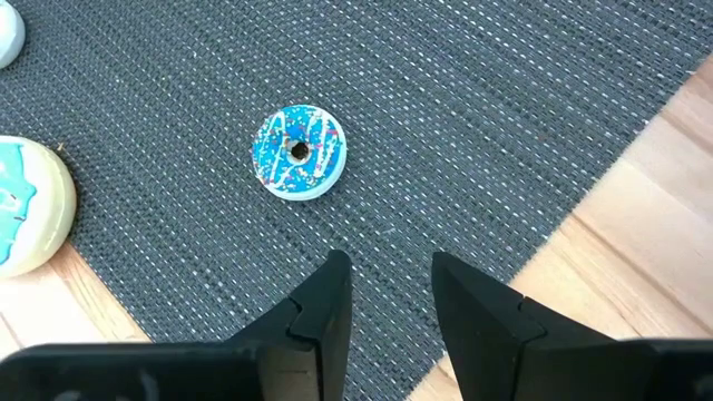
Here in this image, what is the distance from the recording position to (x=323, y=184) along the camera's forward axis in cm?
17.6

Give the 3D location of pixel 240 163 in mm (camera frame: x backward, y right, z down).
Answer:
(-201, -67, -22)

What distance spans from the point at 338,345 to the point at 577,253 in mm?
134

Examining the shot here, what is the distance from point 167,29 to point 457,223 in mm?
209

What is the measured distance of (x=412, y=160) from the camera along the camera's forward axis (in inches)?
7.21

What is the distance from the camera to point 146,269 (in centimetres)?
20.4

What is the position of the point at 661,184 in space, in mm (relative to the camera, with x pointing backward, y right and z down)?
(-161, 134, -9)

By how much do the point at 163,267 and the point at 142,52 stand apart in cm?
13.5

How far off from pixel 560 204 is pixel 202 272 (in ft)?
0.609

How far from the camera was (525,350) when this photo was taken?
5.8 cm

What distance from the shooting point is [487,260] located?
17.0 cm

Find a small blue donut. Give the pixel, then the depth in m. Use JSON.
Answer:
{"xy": [298, 153], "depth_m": 0.180}

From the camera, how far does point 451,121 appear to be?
0.597 feet

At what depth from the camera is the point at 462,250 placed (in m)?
0.173

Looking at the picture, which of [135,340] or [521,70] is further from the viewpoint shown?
[135,340]

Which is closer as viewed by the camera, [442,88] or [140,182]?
[442,88]

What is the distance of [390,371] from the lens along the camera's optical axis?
0.564ft

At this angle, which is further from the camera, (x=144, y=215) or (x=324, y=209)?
(x=144, y=215)
